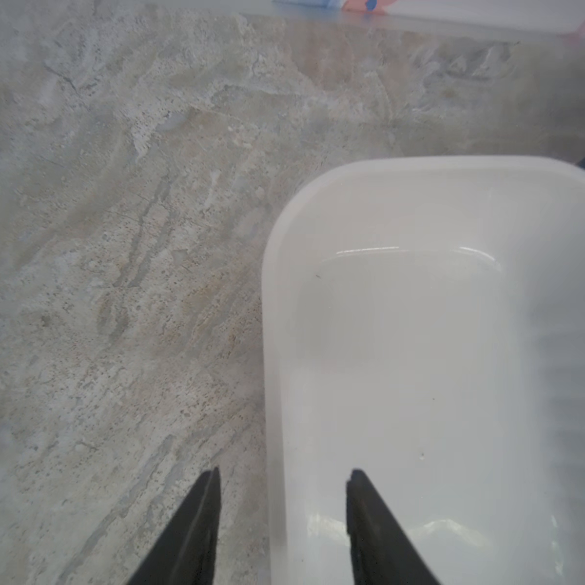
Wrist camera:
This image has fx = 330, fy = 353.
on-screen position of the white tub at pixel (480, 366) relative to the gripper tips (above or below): Above.
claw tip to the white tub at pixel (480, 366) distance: 5.5 inches.
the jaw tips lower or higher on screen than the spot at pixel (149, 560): Higher.
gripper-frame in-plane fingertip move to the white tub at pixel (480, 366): 4.3 inches right / 0.9 inches down.
